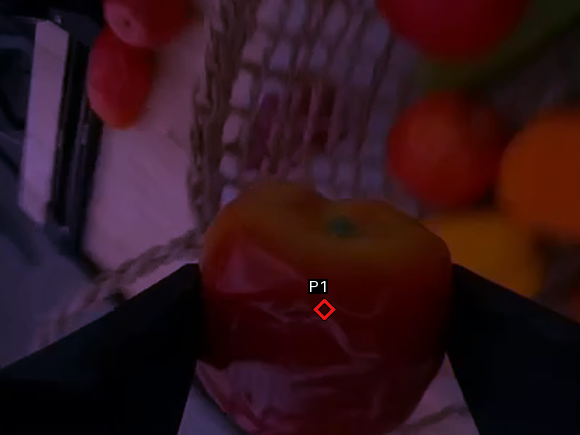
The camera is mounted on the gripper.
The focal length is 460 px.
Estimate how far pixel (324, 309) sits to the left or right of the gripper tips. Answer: 3 millimetres left
